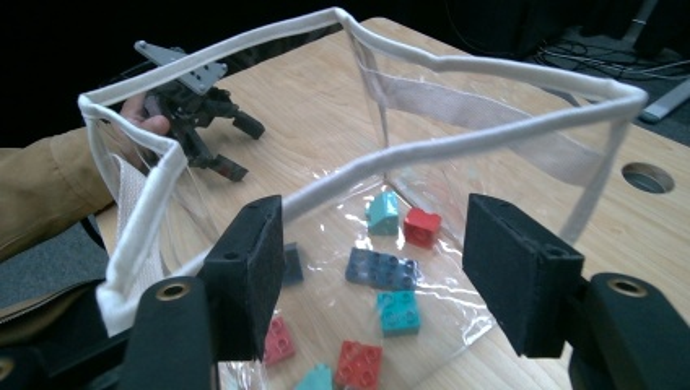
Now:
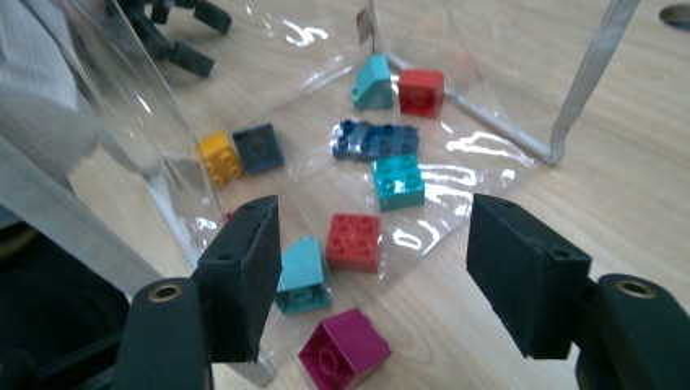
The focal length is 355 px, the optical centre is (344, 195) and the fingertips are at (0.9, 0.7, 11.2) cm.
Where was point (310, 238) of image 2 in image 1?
[324, 367]
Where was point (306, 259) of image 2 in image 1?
[320, 387]
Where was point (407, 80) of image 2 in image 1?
[411, 220]
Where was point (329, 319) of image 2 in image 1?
out of view
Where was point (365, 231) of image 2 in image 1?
[369, 362]
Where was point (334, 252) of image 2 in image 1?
[343, 380]
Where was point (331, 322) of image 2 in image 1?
out of view
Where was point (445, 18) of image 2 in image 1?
[443, 178]
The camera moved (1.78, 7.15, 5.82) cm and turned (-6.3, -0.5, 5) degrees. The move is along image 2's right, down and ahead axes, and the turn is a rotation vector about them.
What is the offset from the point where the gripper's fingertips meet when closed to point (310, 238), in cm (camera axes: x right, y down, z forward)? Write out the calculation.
Same point in image 1: (324, 367)
Lens distortion: small
With the camera's turn undone = (324, 367) rotated by (6.3, 0.5, -5) degrees = (341, 322)
Disparity in y = 322 - 238 = 84 px
Pixels from centre = 322 - 195 = 127 px
Depth = (focal length * move down - pixels from centre * move ahead) / disparity = (355 * 7.15 - 127 * 5.82) / 84 = (2538.25 - 739.14) / 84 = 1799.11 / 84 = 21.4 cm
Right of the camera = (x - centre x) * depth / focal length = (310 - 344) * 21.4 / 355 = -2.0 cm
Down from the camera = (y - centre y) * depth / focal length = (238 - 195) * 21.4 / 355 = 2.6 cm
From the fingertips = (right, down, depth) - fingertips = (-2.0, 2.6, 21.4) - (0.9, 0.7, 11.2) = (-2.9, 1.9, 10.2) cm
Is that point where the fingertips would close? no
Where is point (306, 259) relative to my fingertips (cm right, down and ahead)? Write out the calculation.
Same point in image 1: (320, 387)
Lens distortion: small
With the camera's turn undone = (320, 387) rotated by (6.3, 0.5, -5) degrees = (339, 340)
Disparity in y = 340 - 259 = 81 px
Pixels from centre = 340 - 195 = 145 px
Depth = (focal length * move down - pixels from centre * move ahead) / disparity = (355 * 7.15 - 145 * 5.82) / 81 = (2538.25 - 843.9) / 81 = 1694.35 / 81 = 20.9 cm
Right of the camera = (x - centre x) * depth / focal length = (306 - 344) * 20.9 / 355 = -2.2 cm
Down from the camera = (y - centre y) * depth / focal length = (259 - 195) * 20.9 / 355 = 3.8 cm
From the fingertips = (right, down, depth) - fingertips = (-2.2, 3.8, 20.9) - (0.9, 0.7, 11.2) = (-3.1, 3.1, 9.7) cm
Is that point where the fingertips would close? no
